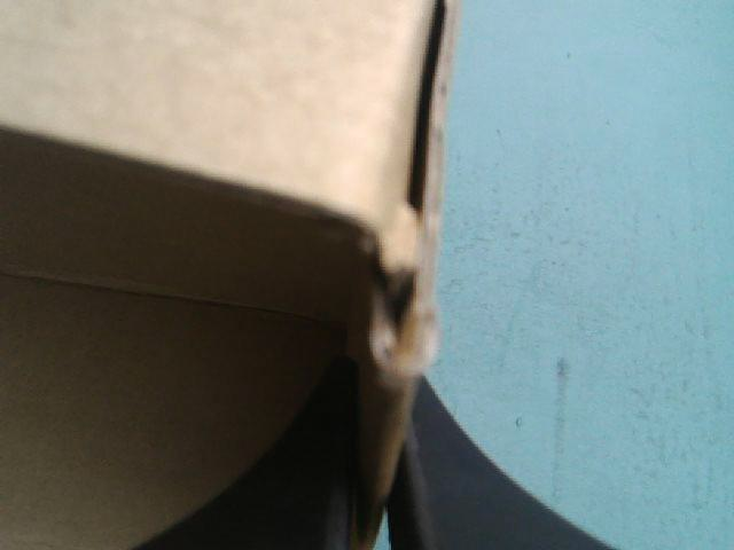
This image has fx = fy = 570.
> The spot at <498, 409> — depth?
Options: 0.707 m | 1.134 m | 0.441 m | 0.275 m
0.275 m
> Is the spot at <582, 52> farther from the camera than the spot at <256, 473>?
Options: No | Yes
Yes
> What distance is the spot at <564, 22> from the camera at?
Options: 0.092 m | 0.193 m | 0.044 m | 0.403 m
0.403 m
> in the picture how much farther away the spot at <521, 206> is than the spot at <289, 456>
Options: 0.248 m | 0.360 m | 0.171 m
0.248 m
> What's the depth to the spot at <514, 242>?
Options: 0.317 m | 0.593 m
0.317 m
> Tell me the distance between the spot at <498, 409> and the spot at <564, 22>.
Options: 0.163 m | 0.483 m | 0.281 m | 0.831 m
0.281 m
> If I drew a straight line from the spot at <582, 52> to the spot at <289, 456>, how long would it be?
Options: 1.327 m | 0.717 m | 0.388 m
0.388 m
